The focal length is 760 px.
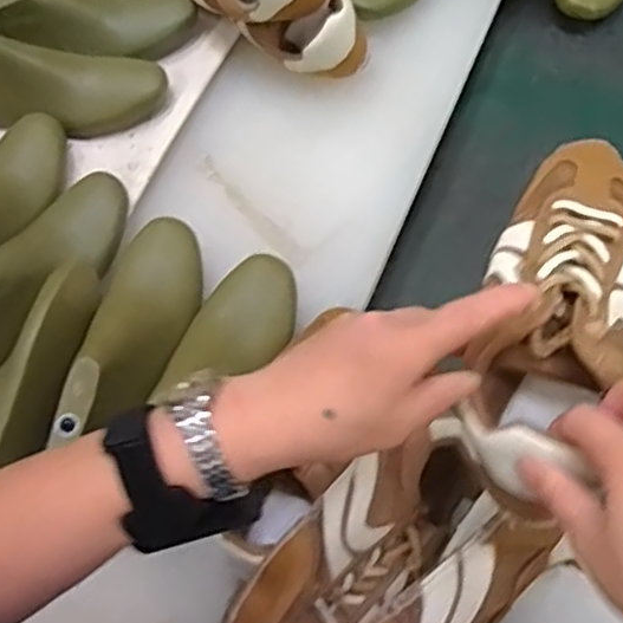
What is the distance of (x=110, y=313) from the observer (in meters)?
0.584

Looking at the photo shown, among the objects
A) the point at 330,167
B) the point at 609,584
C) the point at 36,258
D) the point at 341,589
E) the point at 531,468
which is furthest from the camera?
the point at 330,167

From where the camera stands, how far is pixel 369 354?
1.184 feet

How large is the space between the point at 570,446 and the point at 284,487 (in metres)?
0.249

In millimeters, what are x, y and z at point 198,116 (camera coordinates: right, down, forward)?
(-110, -189, 719)

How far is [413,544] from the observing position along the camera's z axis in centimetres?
52.1

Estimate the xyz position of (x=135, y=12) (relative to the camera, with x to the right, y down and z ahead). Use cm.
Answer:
(-17.3, -29.5, 72.6)

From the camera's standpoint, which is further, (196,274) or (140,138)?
(140,138)

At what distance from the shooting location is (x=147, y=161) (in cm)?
70.3

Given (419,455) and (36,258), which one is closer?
(419,455)

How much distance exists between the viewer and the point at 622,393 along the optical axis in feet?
1.260

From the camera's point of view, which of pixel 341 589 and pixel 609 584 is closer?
pixel 609 584

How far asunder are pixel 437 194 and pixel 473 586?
0.389 m

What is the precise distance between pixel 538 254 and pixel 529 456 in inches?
4.43

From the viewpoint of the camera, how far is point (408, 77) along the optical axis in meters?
0.730

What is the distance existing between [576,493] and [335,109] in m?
0.457

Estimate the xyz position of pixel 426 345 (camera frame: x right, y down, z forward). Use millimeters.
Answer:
(54, 16, 361)

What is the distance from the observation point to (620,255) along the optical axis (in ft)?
1.408

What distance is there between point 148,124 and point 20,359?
281 mm

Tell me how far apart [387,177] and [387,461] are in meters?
0.290

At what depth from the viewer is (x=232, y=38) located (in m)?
0.762

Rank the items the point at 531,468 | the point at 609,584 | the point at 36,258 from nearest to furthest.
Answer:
1. the point at 609,584
2. the point at 531,468
3. the point at 36,258

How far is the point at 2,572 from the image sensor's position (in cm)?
33.7
